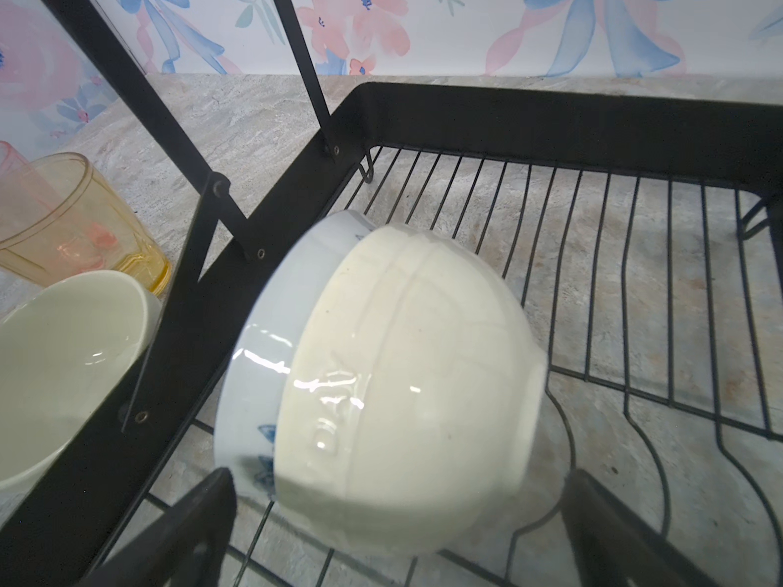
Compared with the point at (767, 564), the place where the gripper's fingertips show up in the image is higher.
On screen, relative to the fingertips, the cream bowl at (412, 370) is higher.
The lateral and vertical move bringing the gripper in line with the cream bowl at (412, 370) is 0.4 cm right and 3.4 cm up.
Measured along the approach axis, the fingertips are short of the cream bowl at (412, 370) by 0.6 cm.
